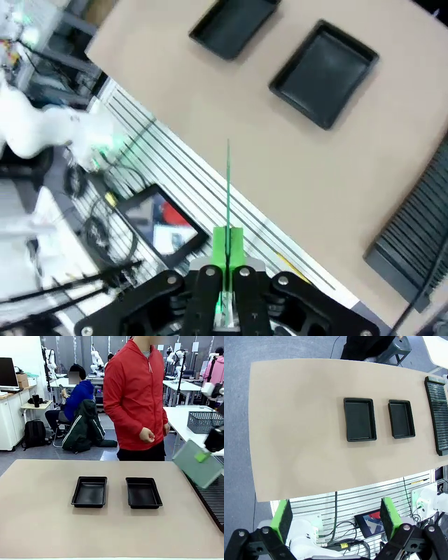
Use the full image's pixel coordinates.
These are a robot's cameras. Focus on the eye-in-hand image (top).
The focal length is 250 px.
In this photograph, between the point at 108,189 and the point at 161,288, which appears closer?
the point at 161,288

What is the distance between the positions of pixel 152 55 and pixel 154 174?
0.353 m

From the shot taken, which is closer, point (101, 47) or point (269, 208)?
point (269, 208)

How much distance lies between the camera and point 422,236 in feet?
1.110

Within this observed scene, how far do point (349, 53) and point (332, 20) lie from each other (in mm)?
86

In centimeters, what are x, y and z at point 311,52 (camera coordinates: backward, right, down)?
(-43.7, 17.5, -24.4)

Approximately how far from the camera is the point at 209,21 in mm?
510

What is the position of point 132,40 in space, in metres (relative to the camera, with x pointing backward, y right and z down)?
(-0.612, -0.259, -0.382)

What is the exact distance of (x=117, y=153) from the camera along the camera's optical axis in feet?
2.623

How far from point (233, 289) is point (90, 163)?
82.5 cm

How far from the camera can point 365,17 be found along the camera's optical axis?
1.281 feet

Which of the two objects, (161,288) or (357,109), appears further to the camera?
(357,109)

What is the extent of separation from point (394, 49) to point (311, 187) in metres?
0.338

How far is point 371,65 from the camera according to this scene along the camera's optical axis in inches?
14.60

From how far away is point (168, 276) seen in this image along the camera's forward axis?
0.101m

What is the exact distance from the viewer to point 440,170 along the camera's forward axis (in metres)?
0.328

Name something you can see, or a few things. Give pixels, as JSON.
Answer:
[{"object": "BCB", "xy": [229, 183]}]

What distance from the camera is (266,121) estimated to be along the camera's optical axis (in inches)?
18.79
